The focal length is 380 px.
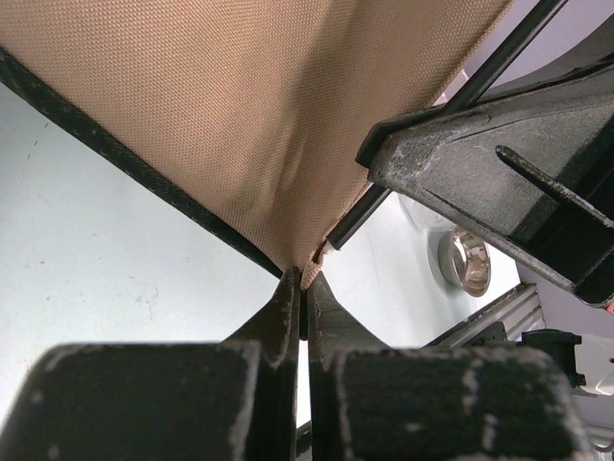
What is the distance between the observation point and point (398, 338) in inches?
18.43

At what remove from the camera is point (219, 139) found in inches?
5.72

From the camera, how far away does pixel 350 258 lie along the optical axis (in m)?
0.437

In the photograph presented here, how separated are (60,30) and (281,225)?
0.313 feet

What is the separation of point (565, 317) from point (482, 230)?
82.9 centimetres

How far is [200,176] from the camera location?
14.6 cm

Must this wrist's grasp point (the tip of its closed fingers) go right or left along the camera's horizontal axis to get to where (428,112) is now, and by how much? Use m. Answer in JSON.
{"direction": "right", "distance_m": 0.034}

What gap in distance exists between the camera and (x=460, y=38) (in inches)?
4.21

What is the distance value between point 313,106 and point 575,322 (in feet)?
2.753

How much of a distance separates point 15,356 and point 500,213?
27.3 cm

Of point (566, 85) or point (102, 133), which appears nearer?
point (566, 85)

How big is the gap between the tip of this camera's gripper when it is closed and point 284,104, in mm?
69

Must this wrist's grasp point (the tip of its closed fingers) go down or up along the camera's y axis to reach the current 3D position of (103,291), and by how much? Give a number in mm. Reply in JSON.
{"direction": "down", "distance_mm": 26}

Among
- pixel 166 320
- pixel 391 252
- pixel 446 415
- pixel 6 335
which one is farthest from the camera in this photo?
pixel 391 252

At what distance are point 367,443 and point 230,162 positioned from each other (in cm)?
13.3

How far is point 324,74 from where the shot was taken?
14.3 centimetres

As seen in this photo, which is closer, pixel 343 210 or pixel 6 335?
pixel 343 210

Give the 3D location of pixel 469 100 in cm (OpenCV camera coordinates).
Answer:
(4.3, -3.4, 9.9)

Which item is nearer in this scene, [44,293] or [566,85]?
[566,85]

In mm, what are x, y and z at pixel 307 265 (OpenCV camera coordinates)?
(-1, 12, 130)

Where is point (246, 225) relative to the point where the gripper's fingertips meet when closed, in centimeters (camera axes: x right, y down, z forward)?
(-2.4, -1.9, 0.4)

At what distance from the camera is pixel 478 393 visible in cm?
3.1

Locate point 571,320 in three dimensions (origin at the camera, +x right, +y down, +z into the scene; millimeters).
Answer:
(536, 186, 752)

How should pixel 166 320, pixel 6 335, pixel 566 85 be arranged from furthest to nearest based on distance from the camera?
pixel 166 320
pixel 6 335
pixel 566 85

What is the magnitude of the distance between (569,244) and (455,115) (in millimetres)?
57

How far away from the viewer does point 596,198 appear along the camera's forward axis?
11.2cm

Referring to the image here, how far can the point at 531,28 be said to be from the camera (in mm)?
98
